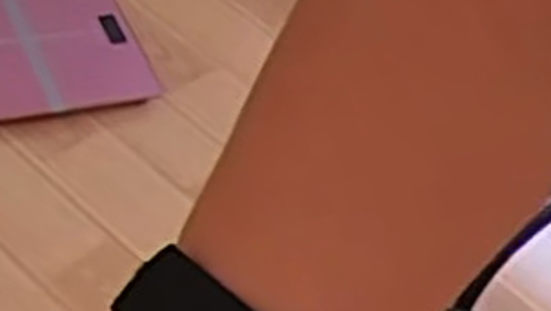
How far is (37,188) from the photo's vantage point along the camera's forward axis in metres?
1.214

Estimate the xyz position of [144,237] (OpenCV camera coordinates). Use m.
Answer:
(-0.137, 0.086, 1.214)

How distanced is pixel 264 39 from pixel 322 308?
1.408 m

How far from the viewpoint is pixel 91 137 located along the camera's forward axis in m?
1.254

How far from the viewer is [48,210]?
1207 millimetres

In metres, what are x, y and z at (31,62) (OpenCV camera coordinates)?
(-0.283, -0.107, 1.330)

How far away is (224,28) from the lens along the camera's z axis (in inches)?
64.64

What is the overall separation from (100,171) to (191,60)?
0.245 m

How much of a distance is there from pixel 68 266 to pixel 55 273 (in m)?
0.033

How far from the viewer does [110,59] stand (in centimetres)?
137.5

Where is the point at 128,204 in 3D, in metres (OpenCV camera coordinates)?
(-0.157, 0.053, 1.235)

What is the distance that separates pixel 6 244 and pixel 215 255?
0.914 meters

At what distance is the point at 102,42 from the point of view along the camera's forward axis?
4.497ft

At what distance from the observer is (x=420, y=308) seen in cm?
27.2

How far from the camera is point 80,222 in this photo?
1.209 m

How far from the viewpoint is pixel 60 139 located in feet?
4.084
